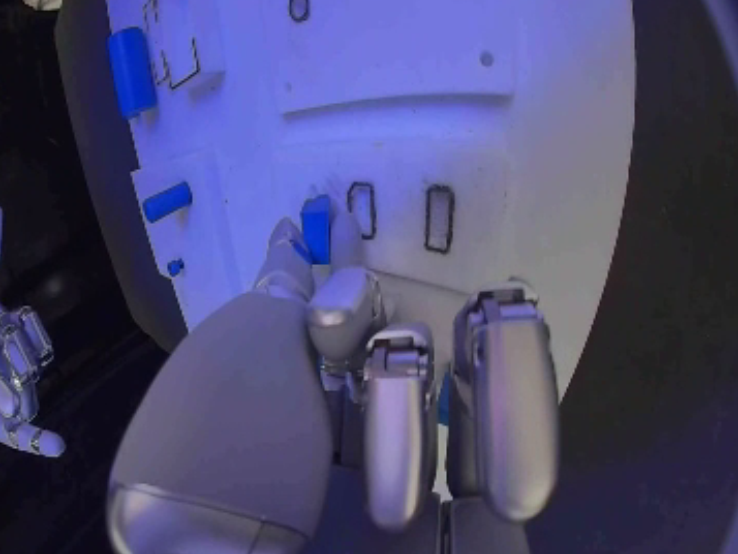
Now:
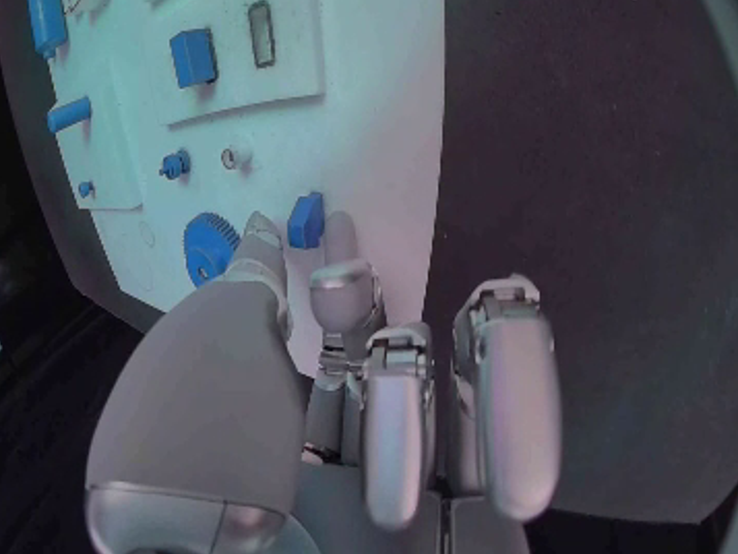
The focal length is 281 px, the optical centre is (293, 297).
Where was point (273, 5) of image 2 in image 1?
[459, 197]
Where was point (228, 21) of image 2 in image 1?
[398, 189]
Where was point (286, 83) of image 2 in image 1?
[455, 274]
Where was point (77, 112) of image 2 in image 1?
[174, 200]
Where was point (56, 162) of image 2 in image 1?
[131, 215]
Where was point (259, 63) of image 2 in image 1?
[429, 245]
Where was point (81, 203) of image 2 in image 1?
[165, 273]
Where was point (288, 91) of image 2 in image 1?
[455, 284]
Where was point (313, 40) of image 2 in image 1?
[492, 246]
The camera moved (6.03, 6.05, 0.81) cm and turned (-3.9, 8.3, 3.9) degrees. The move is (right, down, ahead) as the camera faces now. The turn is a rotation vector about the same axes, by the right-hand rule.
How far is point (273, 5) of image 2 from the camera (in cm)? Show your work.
In image 1: (459, 197)
Lens distortion: too large to triangulate
Depth ≈ 10.2 cm
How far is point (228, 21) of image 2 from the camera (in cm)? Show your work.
In image 1: (398, 189)
Lens distortion: too large to triangulate
Depth ≈ 11.3 cm
